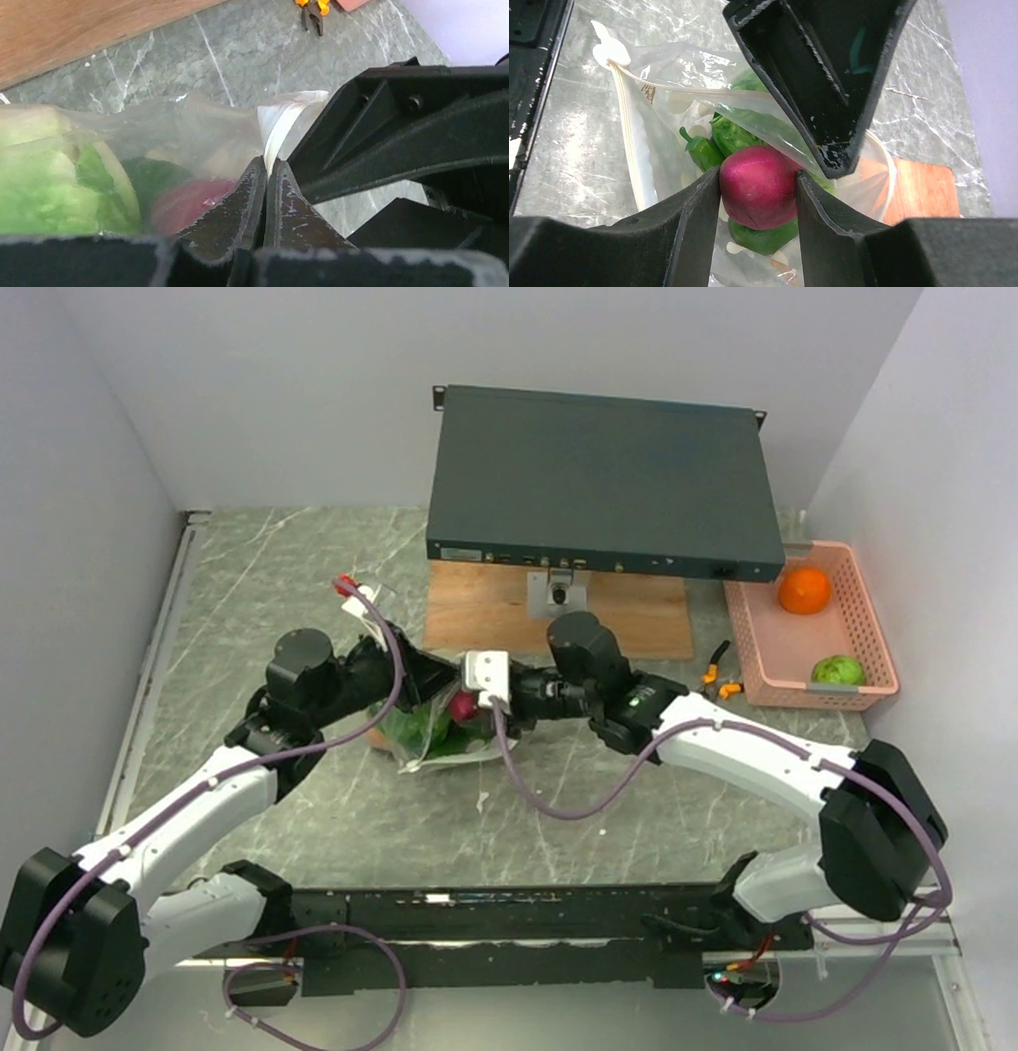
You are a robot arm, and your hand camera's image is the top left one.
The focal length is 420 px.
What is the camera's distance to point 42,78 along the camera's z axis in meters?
0.342

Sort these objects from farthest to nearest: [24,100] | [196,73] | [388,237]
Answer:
[196,73] → [24,100] → [388,237]

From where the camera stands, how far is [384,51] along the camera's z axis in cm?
60.0

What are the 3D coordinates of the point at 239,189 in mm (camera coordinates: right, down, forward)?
(-4, 12, 112)

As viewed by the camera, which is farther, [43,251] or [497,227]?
[497,227]

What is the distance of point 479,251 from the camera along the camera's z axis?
0.153 m

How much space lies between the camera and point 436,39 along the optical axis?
2.337 feet

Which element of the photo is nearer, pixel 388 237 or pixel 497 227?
pixel 497 227

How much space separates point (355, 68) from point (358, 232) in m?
0.390

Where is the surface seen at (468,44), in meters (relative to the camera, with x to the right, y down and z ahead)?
(0.373, -0.171, 0.687)

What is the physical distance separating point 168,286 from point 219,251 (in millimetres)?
37

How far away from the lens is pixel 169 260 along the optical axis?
37mm

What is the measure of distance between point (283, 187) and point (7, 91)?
11.53 inches

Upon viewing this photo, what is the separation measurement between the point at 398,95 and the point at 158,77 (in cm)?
27.8

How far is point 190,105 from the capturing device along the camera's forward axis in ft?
1.261

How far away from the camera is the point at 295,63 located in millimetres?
495

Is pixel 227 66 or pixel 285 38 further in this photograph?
pixel 285 38

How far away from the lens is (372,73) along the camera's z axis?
0.176 meters

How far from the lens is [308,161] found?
0.168 metres

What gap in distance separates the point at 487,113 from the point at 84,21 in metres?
0.341

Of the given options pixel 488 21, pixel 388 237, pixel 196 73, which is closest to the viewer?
pixel 388 237

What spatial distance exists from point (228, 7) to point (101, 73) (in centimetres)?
17.6

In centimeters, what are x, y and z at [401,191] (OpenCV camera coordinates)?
(17.7, 5.8, 49.5)
